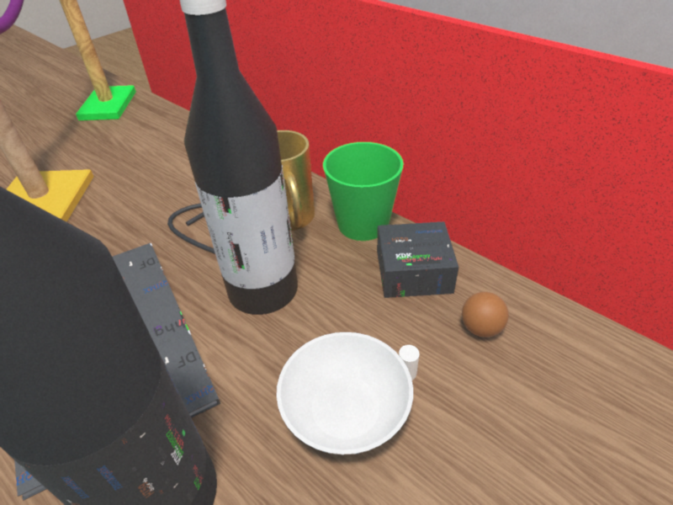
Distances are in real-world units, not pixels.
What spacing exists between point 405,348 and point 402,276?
0.283 ft

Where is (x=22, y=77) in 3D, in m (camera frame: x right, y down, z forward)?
(-0.609, -0.340, 0.960)

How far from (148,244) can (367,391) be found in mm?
314

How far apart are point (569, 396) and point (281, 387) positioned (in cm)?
24.8

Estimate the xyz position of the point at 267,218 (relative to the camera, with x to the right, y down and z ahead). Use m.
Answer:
(-0.060, -0.030, 0.430)

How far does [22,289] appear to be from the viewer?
19.1cm

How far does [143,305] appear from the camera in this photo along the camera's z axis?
1.673 feet

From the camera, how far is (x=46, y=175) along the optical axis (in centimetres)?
68.1

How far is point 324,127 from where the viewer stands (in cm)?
114.4

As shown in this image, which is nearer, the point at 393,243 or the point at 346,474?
the point at 346,474

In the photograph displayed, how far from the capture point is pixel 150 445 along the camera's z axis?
0.903ft

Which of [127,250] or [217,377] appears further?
[127,250]

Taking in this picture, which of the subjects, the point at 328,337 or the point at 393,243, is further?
the point at 393,243

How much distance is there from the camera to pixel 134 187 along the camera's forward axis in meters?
0.679

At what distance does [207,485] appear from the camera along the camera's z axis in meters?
0.359

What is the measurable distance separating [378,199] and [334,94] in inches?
23.73

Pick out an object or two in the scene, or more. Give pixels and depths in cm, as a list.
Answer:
- cup (362, 200): 52.8 cm
- bottle (237, 169): 38.6 cm
- ball (484, 314): 44.9 cm
- cap (410, 358): 42.6 cm

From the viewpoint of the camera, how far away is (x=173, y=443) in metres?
0.298
